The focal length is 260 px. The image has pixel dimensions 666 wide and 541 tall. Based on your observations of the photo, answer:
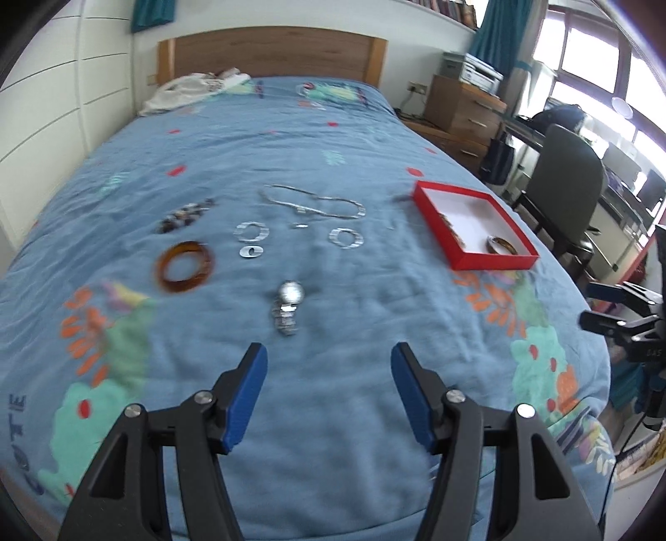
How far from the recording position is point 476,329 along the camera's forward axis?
0.923 ft

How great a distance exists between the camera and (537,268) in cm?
38.1

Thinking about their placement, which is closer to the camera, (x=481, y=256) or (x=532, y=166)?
(x=481, y=256)

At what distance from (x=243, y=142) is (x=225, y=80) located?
90.2 cm

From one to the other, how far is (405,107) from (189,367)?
7.116 ft

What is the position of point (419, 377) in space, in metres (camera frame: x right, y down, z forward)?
(0.034, 0.037, 0.088)

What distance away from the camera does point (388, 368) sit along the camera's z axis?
23.9 centimetres

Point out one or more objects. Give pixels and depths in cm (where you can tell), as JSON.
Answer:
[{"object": "dark beaded bracelet", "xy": [185, 215]}, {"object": "chain necklace", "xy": [316, 204]}, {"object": "amber bangle", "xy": [185, 266]}, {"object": "silver watch", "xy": [289, 306], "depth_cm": 27.5}, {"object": "dark office chair", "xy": [566, 187]}]

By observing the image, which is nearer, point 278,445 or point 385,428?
point 278,445

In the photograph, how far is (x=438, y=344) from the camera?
26.3cm

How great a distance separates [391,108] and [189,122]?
114.4 centimetres

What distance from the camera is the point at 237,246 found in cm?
31.9

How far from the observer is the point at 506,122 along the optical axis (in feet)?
3.620

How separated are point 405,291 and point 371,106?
1.273 meters

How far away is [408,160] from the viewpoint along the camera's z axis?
2.092 ft

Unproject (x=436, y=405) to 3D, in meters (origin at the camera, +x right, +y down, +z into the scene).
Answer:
(0.035, 0.041, 0.071)

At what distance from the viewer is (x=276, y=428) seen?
0.191 meters
